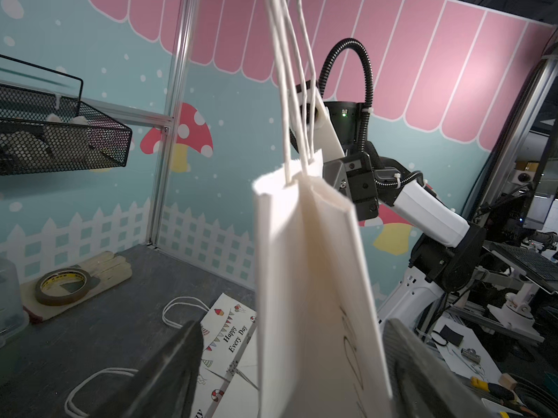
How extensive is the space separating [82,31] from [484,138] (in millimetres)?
1025

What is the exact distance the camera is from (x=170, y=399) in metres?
0.072

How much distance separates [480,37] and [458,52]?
5.7 centimetres

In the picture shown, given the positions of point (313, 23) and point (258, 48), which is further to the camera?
point (258, 48)

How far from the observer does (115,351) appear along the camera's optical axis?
0.505 metres

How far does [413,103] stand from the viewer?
0.644 metres

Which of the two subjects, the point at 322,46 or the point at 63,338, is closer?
the point at 63,338

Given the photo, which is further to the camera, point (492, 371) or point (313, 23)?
point (492, 371)

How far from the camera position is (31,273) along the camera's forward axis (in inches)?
23.32

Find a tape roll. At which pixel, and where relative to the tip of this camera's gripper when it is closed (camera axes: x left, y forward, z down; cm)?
[62, 285], offset (53.7, 50.9, 12.9)

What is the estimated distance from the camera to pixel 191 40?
771 millimetres

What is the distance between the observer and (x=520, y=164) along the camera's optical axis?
0.639m

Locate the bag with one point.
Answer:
(313,271)

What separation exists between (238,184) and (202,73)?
364mm

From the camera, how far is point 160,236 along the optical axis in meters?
0.955

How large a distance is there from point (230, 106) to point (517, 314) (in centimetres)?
146.8

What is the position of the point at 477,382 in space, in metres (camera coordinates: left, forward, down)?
(-0.575, 0.663, 0.472)

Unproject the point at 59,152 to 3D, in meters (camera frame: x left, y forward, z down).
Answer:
(0.366, 0.404, -0.089)

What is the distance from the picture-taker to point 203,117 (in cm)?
81.5
